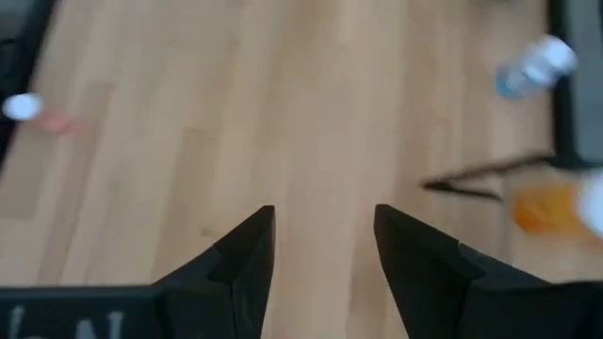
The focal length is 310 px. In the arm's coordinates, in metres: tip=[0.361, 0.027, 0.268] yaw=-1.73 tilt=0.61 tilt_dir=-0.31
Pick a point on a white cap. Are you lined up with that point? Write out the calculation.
White cap: at (24, 104)
Where the gripper would land if it went straight down: (288, 235)
Offset right in the picture ≈ -0.278 m
Offset up in the picture ≈ 0.128 m
Picture right, in the arm's axes = (cos(yaw), sin(yaw)) = (cos(-1.73), sin(-1.73)) = (-0.159, -0.987)
Picture up, in the arm's axes = (-sin(yaw), cos(yaw)) = (0.987, -0.159)
Move = offset right × picture right + offset up × picture up = -0.278 × (-0.159, -0.987) + 0.128 × (0.987, -0.159) = (0.171, 0.254) m
Target = tip + move = (0.361, 0.027) + (0.171, 0.254) = (0.532, 0.281) m
Length of the move = √(0.171² + 0.254²) = 0.306 m
Lined up (within 0.02 m)? 0.306 ≥ 0.02, so no
